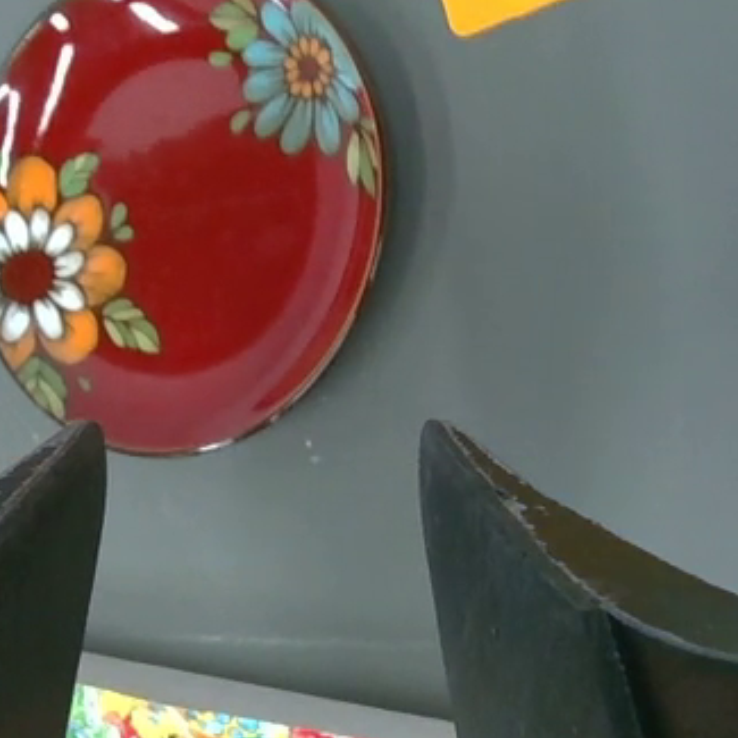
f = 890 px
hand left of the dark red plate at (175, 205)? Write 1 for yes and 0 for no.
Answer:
0
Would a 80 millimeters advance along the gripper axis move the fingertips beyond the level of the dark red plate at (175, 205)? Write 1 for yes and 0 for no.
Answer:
0
